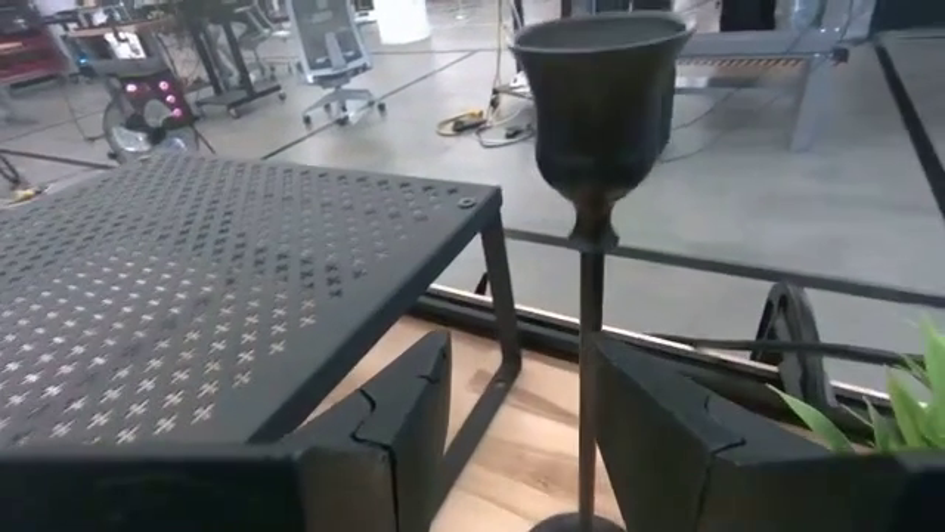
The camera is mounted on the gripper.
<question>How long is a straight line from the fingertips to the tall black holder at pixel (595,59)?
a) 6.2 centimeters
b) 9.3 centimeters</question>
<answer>a</answer>
